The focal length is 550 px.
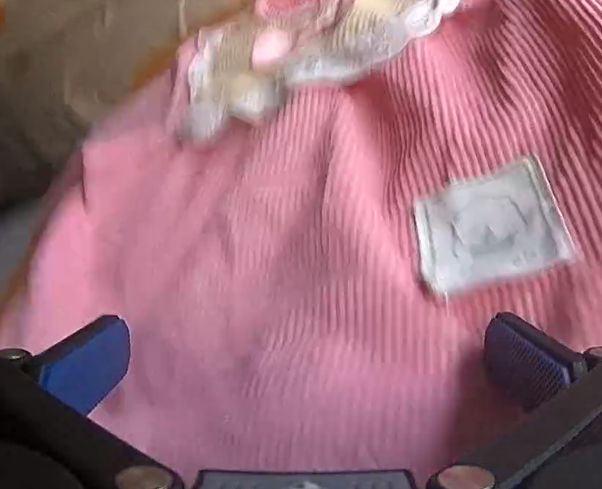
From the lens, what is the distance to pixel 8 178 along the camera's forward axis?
1849mm

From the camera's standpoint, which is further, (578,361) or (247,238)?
(247,238)

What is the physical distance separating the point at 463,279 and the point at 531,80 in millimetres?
94

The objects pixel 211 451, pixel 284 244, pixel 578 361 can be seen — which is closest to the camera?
pixel 578 361

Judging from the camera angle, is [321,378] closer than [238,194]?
Yes

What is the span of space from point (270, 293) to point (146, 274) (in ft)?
0.329

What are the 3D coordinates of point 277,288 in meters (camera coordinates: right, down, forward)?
(-0.010, 0.018, 0.220)

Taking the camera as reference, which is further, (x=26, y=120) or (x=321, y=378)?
(x=26, y=120)

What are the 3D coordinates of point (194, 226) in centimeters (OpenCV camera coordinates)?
(-5.6, -0.9, 28.8)

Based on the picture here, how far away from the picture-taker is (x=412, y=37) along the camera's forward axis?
0.261m

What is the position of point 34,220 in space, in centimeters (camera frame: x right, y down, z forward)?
(-46.9, -3.4, 88.7)

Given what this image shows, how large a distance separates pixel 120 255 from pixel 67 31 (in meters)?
1.965

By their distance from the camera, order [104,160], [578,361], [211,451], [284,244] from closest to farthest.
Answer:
[578,361] < [211,451] < [284,244] < [104,160]

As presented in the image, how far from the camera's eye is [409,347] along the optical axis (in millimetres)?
170

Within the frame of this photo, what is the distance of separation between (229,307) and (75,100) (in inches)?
54.02

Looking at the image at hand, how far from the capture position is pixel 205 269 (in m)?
0.258

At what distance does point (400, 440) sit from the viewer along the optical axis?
15.5 centimetres

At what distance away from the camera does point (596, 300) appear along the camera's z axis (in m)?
0.138

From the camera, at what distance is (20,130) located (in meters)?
1.606

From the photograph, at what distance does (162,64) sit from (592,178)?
495 millimetres

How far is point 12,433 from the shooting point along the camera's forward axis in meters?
0.075

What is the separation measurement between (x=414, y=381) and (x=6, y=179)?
2.076 meters

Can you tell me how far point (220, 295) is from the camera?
23.8 cm
